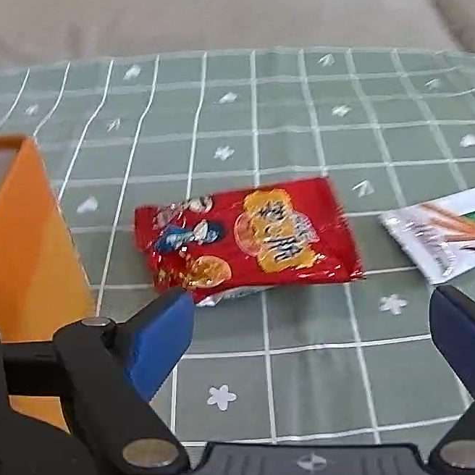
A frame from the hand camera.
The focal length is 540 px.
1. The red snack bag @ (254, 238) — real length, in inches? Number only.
4.5
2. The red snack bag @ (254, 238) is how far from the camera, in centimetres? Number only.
29.6
